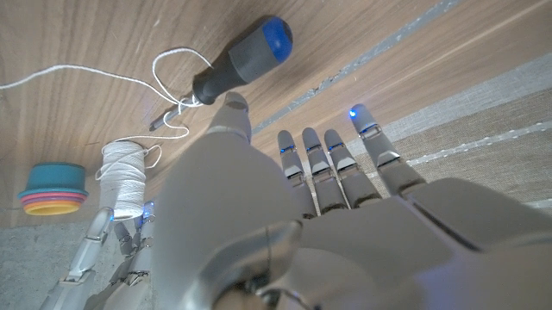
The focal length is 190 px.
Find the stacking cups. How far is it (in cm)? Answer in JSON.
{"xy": [53, 187], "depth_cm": 28.7}
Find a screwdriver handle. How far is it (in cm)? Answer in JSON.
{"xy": [246, 59], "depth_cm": 16.5}
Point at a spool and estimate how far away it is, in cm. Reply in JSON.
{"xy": [123, 176], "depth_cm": 27.3}
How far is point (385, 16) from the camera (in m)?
0.187
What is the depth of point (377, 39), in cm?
21.1
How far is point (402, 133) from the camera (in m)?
0.415
